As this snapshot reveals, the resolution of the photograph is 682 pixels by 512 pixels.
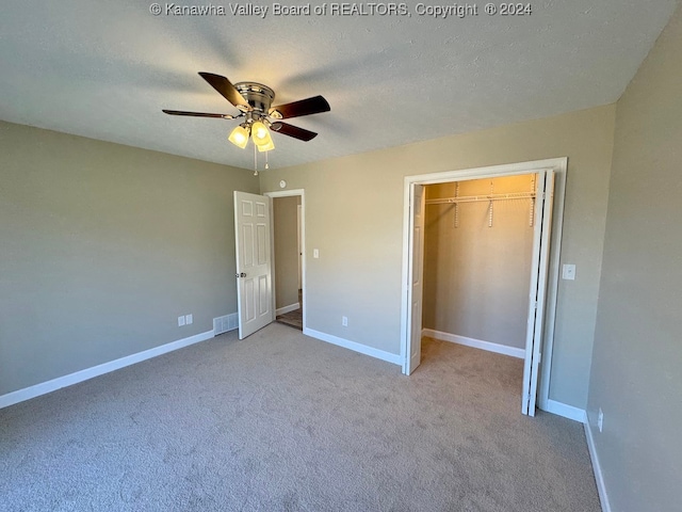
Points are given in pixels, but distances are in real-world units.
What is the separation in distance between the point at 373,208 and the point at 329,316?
1558 mm

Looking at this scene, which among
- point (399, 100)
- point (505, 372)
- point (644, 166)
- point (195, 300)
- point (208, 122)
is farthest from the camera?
point (195, 300)

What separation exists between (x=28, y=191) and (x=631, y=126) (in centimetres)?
447

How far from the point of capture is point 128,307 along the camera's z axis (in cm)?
308

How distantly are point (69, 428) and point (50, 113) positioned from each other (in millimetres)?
2419

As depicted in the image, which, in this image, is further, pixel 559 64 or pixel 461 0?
pixel 559 64

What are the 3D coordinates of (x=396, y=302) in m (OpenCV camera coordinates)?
(0.63, 0.52, 3.13)

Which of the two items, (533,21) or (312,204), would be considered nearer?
(533,21)

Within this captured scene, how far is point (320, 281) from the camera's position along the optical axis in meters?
3.81

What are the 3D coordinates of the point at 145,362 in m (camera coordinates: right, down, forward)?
(-2.22, 1.20, 3.17)

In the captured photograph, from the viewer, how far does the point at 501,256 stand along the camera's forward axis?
11.1 feet

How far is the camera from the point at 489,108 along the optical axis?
2.03 metres

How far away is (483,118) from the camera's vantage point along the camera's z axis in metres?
2.22

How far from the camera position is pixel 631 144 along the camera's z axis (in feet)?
5.17

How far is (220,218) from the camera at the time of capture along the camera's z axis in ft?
12.7

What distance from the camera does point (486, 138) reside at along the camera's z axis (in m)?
2.45

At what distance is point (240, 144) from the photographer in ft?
5.88

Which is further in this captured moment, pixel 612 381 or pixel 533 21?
pixel 612 381

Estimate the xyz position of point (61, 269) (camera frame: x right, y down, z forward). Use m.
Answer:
(-2.64, 0.13, 2.64)

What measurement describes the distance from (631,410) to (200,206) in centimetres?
419

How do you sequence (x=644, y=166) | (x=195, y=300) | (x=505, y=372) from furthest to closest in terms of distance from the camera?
(x=195, y=300) → (x=505, y=372) → (x=644, y=166)

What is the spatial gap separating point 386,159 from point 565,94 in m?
1.57

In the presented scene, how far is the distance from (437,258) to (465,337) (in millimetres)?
1104
